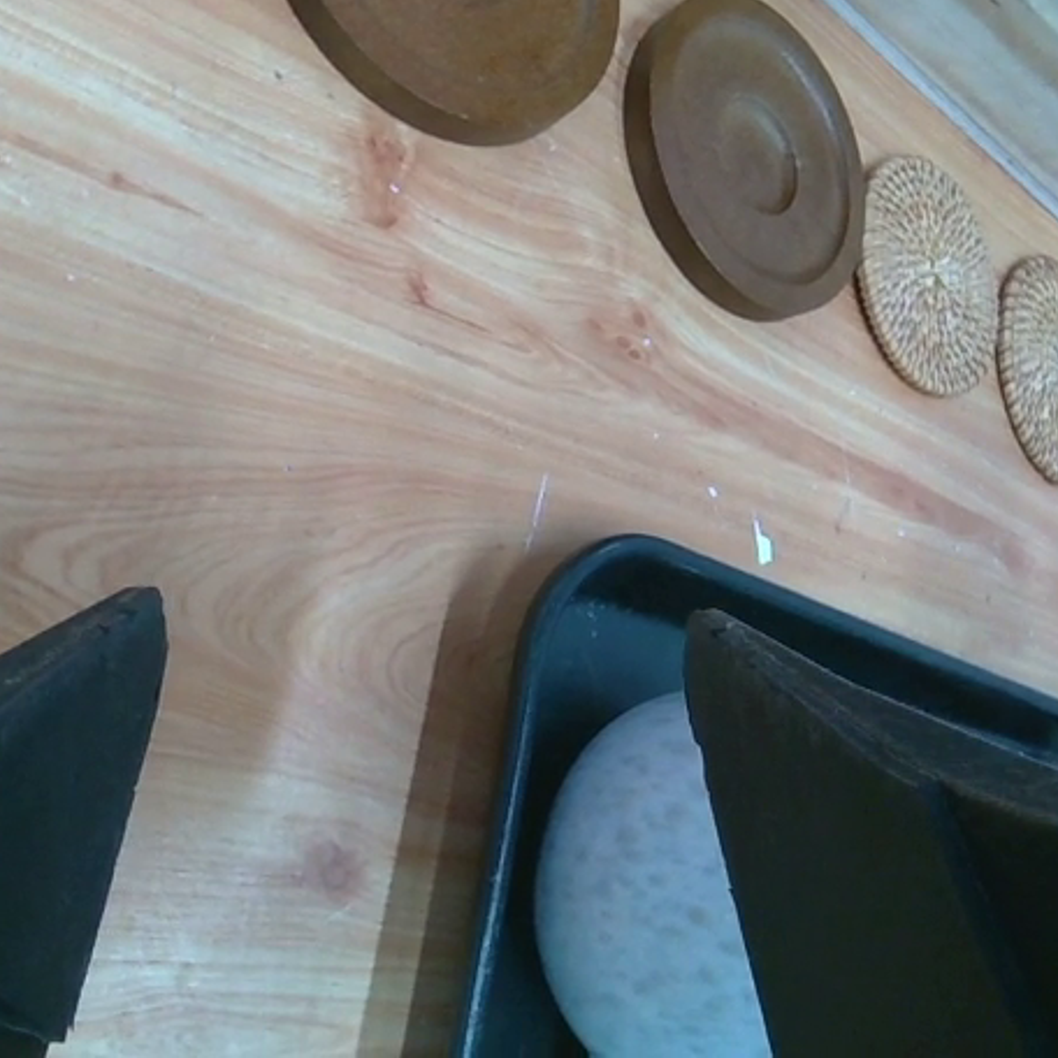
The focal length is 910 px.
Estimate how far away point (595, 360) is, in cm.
26.2
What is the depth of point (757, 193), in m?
0.301
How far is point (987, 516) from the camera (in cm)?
37.1
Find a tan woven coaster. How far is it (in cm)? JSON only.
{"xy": [929, 298], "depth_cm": 35.1}
